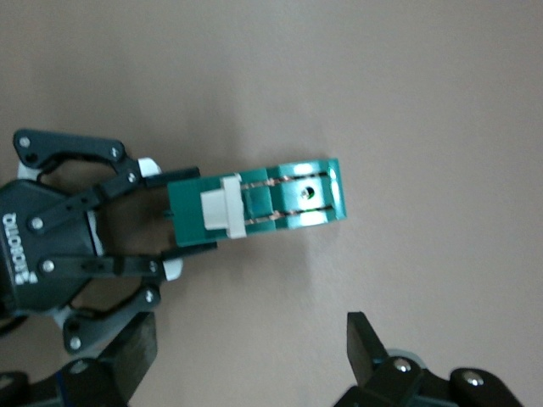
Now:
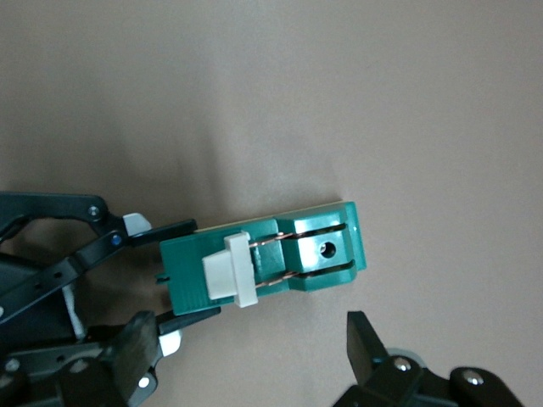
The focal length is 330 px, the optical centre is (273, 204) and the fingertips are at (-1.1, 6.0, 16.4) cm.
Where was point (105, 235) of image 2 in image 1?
[123, 173]
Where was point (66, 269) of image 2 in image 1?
[91, 196]
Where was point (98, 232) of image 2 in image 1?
[117, 171]
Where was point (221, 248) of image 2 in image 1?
[216, 187]
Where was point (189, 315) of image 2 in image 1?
[190, 247]
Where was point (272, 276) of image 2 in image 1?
[260, 215]
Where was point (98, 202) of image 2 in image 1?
[118, 145]
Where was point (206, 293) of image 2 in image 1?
[203, 225]
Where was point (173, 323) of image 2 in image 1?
[176, 254]
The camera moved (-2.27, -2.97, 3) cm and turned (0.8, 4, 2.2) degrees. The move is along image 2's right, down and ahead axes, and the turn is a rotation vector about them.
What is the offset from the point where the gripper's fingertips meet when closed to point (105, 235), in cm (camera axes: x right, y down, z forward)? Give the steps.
Match in image 1: (123, 173)
Lens distortion: small
Corrected for the turn = (123, 173) rotated by (-0.8, -4, -2.2) degrees = (93, 183)
Disparity in y = 183 - 235 = -52 px
Pixels from centre = 183 - 204 = -21 px
Depth = (focal length × move down - pixels from centre × move ahead) / disparity = (330 × (-2.97) - (-21) × 3) / (-52) = (-980.1 - (-63)) / (-52) = -917.1 / (-52) = 17.6 cm
Right of the camera = (x - centre x) × depth / focal length = (105 - 273) × 17.6 / 330 = -9.0 cm
Down from the camera = (y - centre y) × depth / focal length = (235 - 204) × 17.6 / 330 = 1.7 cm
From the fingertips = (right, down, depth) - fingertips = (-9.0, 1.7, 17.6) - (-1.1, 6.0, 16.4) = (-7.9, -4.3, 1.2) cm
Is that point where the fingertips would close? no
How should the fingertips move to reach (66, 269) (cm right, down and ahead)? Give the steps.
Match in image 1: (91, 196)
Lens distortion: small
Corrected for the turn = (91, 196) rotated by (-0.8, -4, -2.2) degrees = (60, 208)
Disparity in y = 208 - 269 = -61 px
Pixels from centre = 208 - 204 = 4 px
Depth = (focal length × move down - pixels from centre × move ahead) / disparity = (330 × (-2.97) - 4 × 3) / (-61) = (-980.1 - 12) / (-61) = -992.1 / (-61) = 16.3 cm
Right of the camera ≈ -10.4 cm
Down from the camera ≈ 3.2 cm
From the fingertips = (right, down, depth) - fingertips = (-10.4, 3.2, 16.3) - (-1.1, 6.0, 16.4) = (-9.3, -2.8, -0.1) cm
Is that point where the fingertips would close? no
